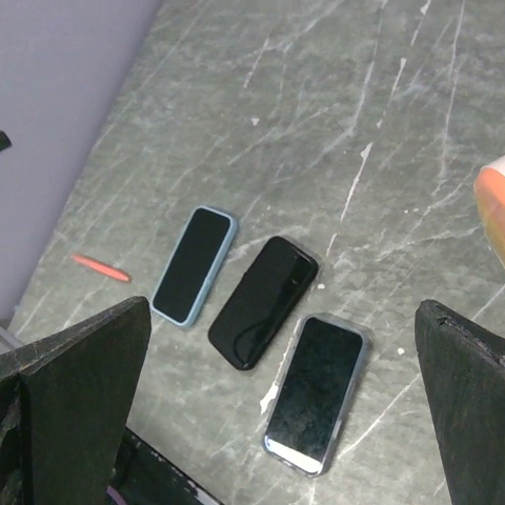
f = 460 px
does the gripper need to shift right to line up with the phone near (280,274)
Answer: no
The light blue case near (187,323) is to the right of the end effector, true?
Answer: no
How far forward until the jaws are level with the phone near (280,274)? A rough figure will do.
Answer: Around 9 in to go.
